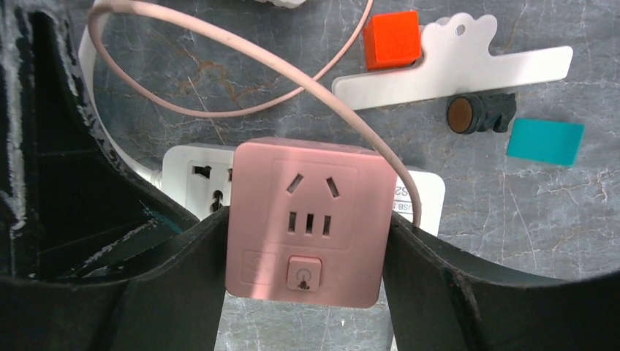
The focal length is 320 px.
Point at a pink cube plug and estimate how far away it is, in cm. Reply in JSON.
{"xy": [303, 220], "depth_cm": 11.5}
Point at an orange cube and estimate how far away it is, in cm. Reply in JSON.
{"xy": [392, 38], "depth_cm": 17.2}
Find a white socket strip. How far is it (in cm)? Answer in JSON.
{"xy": [194, 172], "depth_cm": 17.3}
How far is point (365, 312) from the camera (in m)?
0.222
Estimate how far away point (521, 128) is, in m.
0.204
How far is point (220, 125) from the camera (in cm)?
19.9
